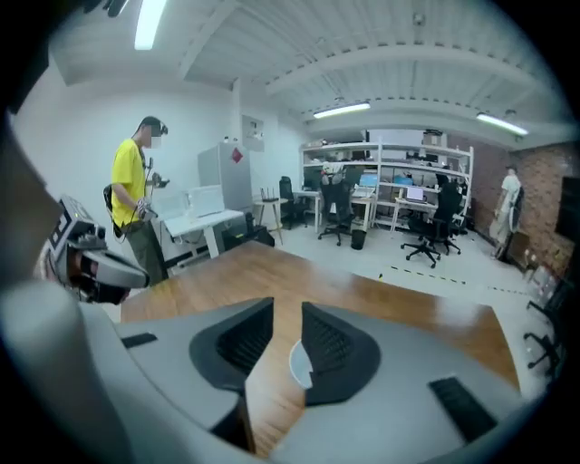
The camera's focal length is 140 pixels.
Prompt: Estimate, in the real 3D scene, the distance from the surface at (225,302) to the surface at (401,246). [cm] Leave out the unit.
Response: 252.4

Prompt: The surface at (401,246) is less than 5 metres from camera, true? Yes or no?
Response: Yes.

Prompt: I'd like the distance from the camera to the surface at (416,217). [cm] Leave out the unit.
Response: 246.0

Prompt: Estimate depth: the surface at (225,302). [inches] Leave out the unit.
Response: 12.5

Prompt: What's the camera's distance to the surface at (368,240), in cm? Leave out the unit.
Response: 218.4

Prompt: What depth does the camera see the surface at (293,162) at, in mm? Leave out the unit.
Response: 3109

